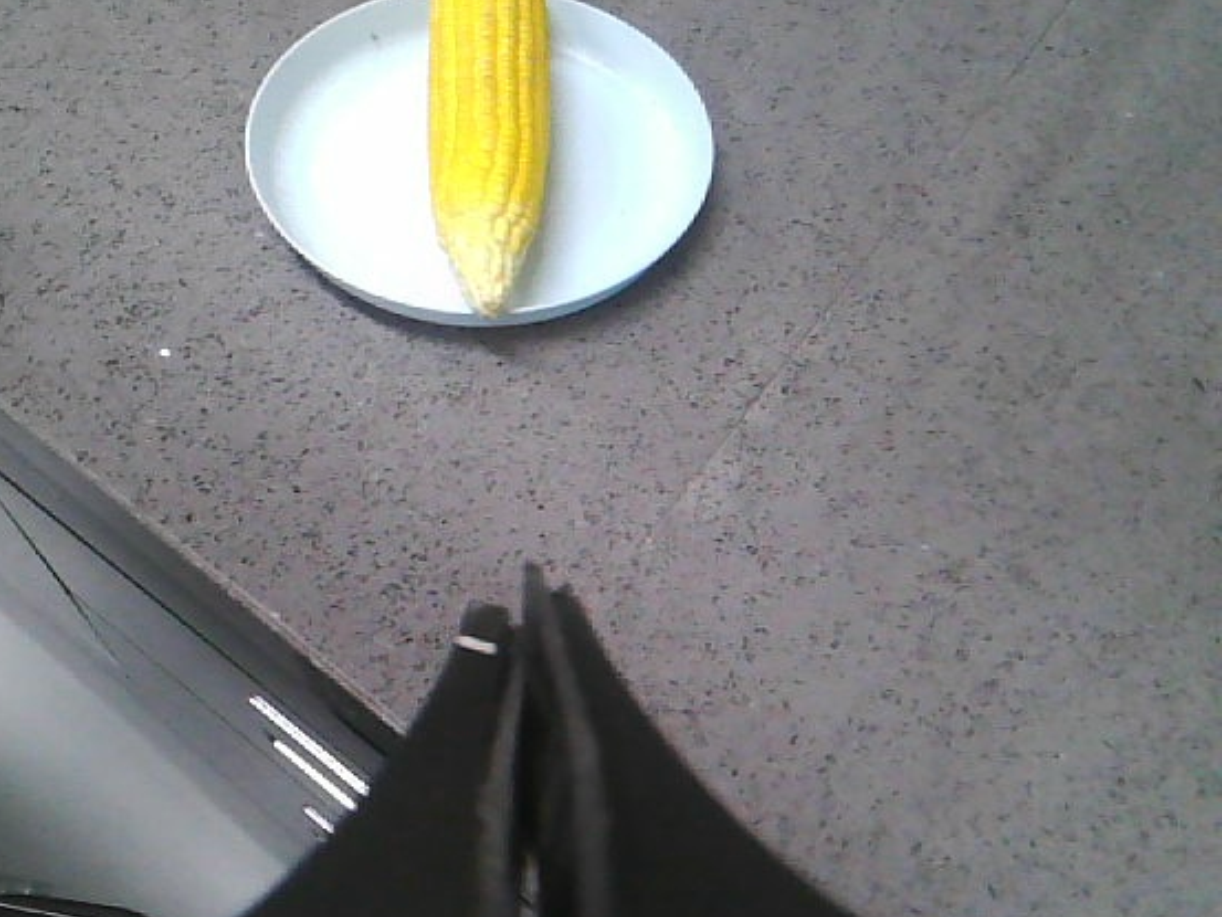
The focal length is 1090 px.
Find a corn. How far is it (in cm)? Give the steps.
Location: (487, 124)
Edges: (429, 125), (549, 125)
Apparent size = 549 − 429 = 120 px
Physical size ≈ 4.4 cm
Depth = focal length × physical size ÷ apparent size = 1090 × 4.4 ÷ 120 = 40.0 cm
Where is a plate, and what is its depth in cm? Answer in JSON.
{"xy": [334, 131], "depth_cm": 45.1}
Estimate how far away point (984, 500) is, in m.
0.368
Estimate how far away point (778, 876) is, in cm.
6.7
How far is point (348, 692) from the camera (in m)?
0.326
